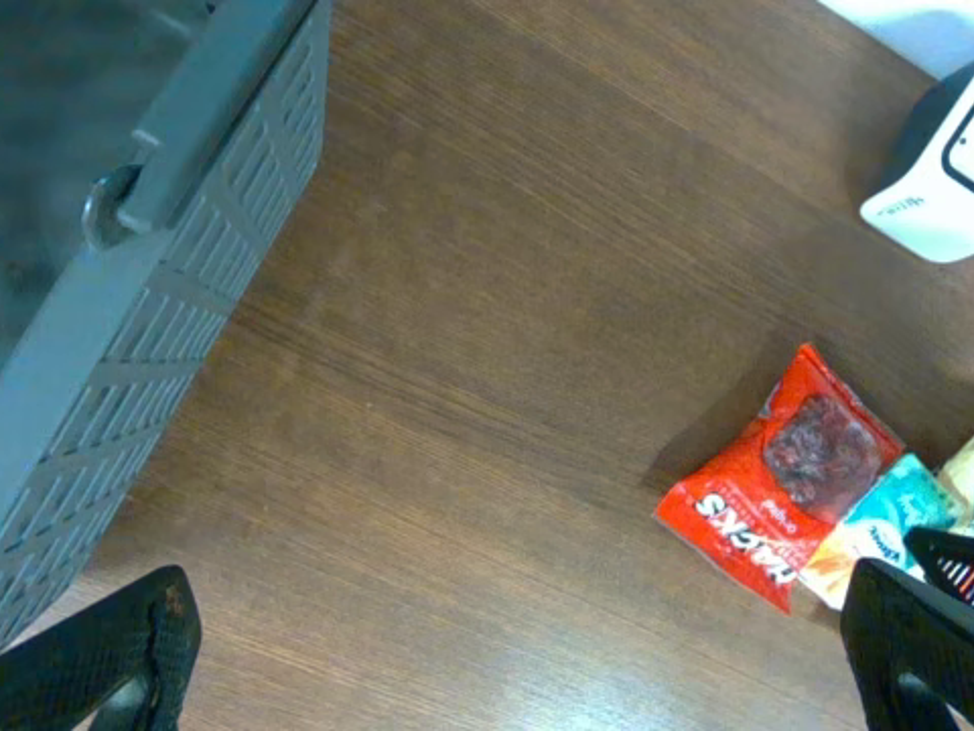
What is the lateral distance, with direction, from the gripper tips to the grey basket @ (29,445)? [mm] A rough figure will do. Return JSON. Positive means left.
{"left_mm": 113}
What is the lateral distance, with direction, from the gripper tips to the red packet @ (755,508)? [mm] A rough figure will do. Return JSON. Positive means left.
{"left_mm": -155}
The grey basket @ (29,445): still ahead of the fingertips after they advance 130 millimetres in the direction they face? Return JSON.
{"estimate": false}
